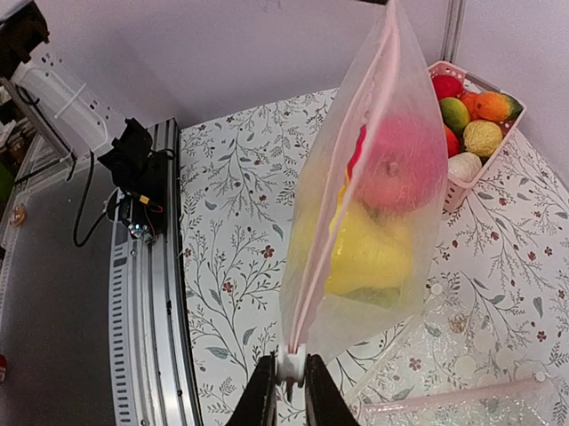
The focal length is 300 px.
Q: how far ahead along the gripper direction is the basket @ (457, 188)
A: 284 mm.
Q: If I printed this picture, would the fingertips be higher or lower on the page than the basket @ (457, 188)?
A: Lower.
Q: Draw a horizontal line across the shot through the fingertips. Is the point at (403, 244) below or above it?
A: Above.
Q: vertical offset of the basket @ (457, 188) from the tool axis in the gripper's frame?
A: 41 mm down.
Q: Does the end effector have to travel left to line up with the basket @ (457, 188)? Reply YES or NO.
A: NO.
